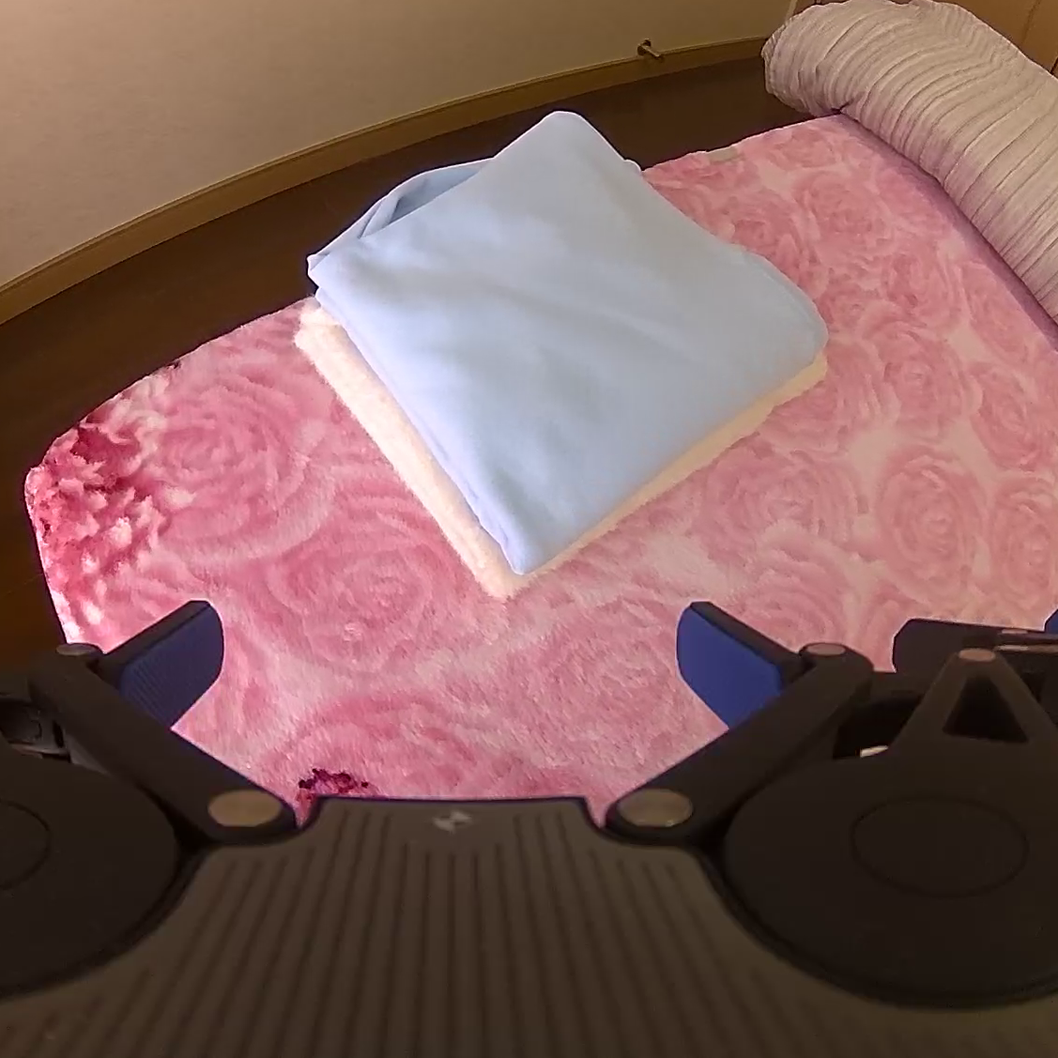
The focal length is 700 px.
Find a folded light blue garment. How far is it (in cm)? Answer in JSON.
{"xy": [559, 328], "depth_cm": 38.1}
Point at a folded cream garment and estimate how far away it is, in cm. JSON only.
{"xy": [427, 487], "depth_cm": 40.0}
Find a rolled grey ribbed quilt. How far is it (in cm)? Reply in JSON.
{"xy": [1028, 196], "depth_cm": 55.6}
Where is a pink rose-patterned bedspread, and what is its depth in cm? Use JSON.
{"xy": [887, 497], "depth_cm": 47.2}
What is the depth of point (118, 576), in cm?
38.2
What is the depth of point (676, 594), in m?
0.42
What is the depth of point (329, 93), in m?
1.28
